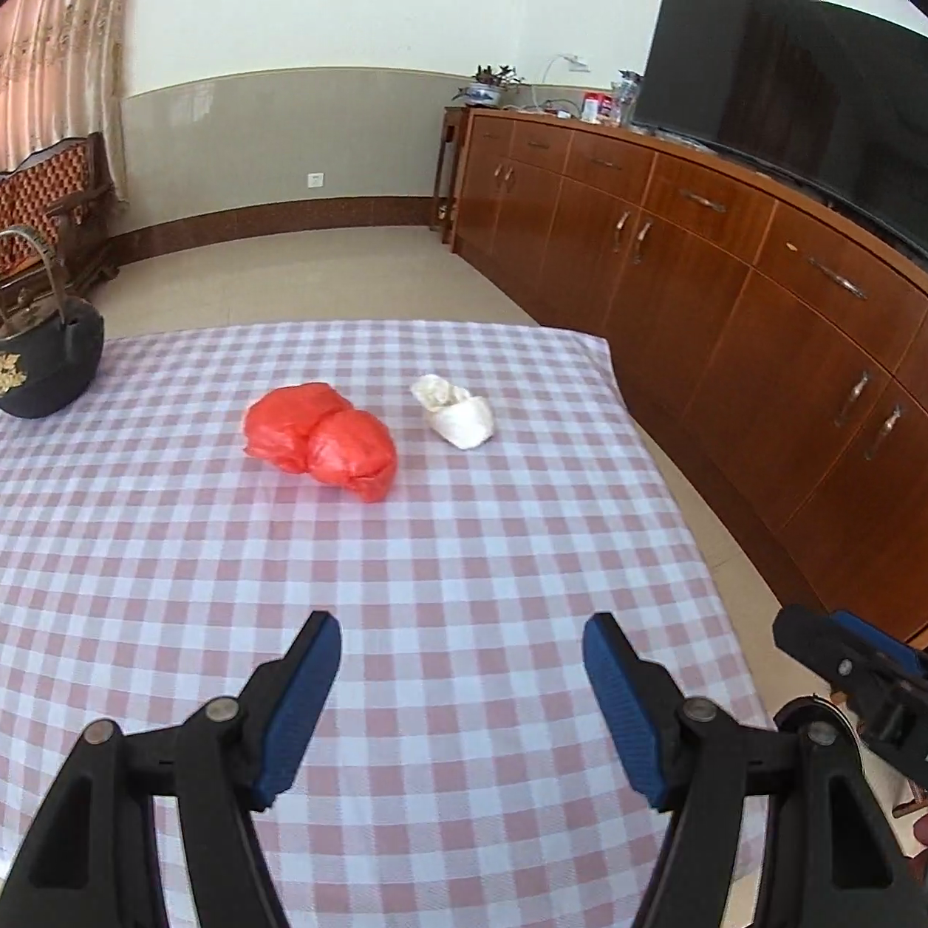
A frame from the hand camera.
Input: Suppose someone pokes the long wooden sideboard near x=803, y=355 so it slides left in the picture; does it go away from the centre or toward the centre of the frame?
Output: Toward the centre
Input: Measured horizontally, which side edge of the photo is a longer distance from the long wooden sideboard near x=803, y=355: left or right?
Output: Left
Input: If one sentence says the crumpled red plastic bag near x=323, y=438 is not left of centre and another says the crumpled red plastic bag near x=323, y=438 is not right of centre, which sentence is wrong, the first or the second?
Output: The first
